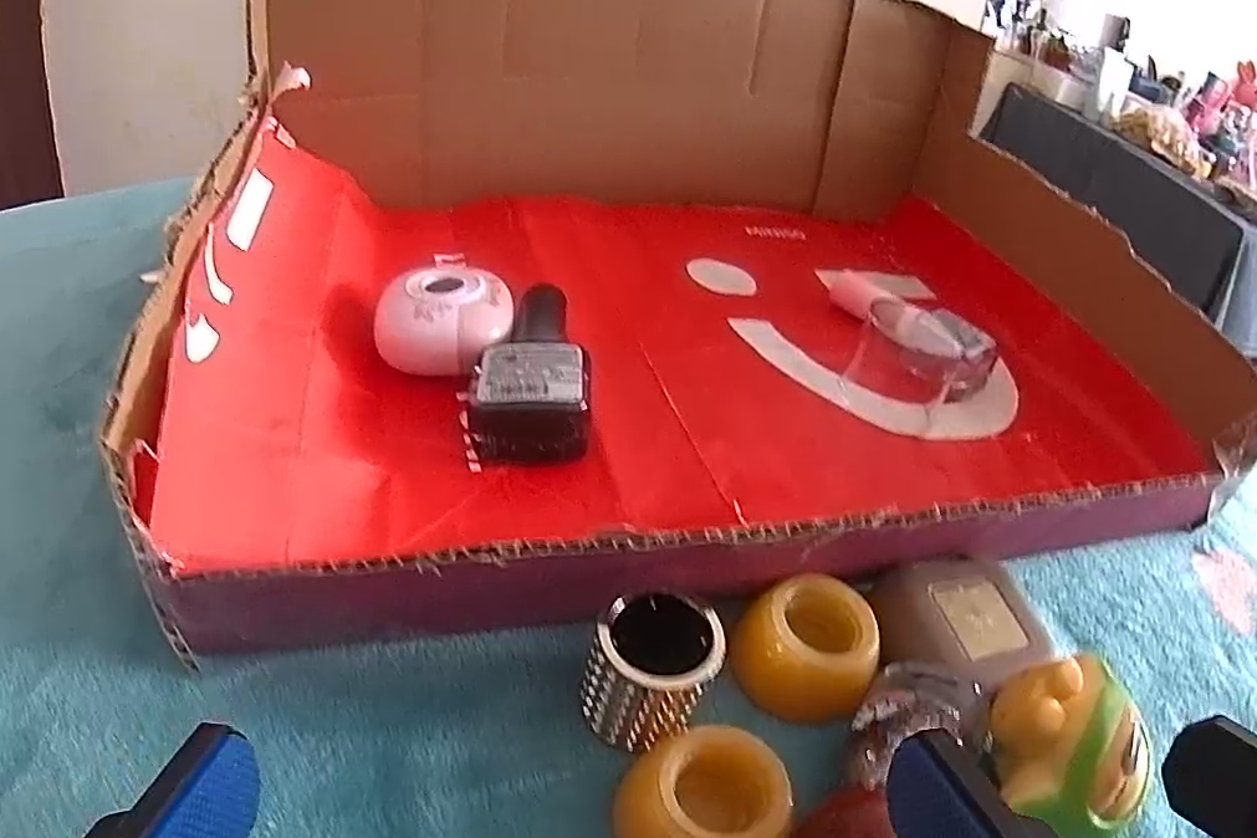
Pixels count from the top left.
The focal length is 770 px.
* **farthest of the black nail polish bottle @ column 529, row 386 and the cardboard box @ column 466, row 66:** cardboard box
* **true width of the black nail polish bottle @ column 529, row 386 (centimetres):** 3.3
